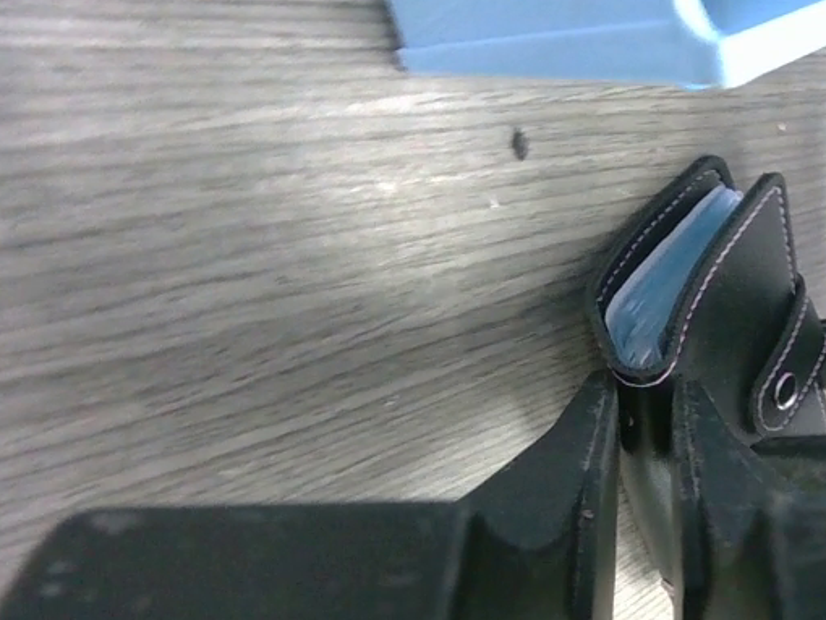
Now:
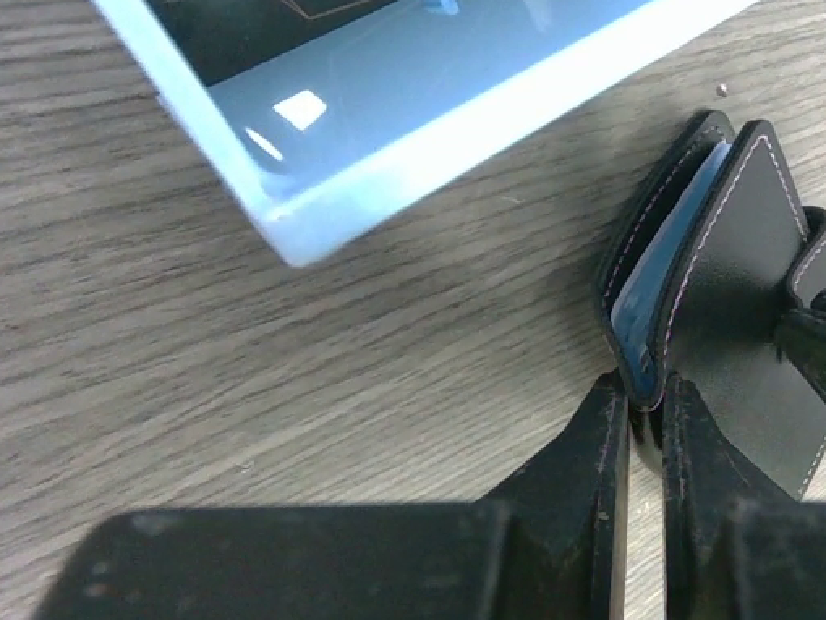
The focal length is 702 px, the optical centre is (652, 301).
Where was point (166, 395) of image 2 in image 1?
[344, 316]
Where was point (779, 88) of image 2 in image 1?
[820, 137]
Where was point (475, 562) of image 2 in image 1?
on the gripper
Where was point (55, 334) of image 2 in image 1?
[277, 241]
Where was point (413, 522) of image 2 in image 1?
on the gripper
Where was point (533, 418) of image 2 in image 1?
hidden
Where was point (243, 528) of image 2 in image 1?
on the gripper
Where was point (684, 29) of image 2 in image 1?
out of view
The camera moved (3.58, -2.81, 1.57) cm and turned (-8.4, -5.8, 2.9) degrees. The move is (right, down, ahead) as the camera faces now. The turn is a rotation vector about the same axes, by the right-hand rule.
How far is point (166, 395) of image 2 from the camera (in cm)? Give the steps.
In image 1: (344, 316)
Lens distortion: small
Without the rotation = (344, 316) rotated by (8.4, 5.8, -2.9) degrees = (422, 227)
Parallax in x = 422 - 166 = 256 px
Pixels from centre = 422 - 652 = -230 px
Depth = (focal length × move right - pixels from centre × move ahead) / parallax = (702 × 3.58 - (-230) × 1.57) / 256 = (2513.16 - (-361.1)) / 256 = 2874.26 / 256 = 11.2 cm
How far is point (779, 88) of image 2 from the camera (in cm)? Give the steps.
In image 1: (820, 137)
Lens distortion: small
Without the rotation = (820, 137) rotated by (8.4, 5.8, -2.9) degrees = (896, 6)
Parallax in x = 896 - 779 = 117 px
Pixels from centre = 896 - 652 = 244 px
Depth = (focal length × move right - pixels from centre × move ahead) / parallax = (702 × 3.58 - 244 × 1.57) / 117 = (2513.16 - 383.08) / 117 = 2130.08 / 117 = 18.2 cm
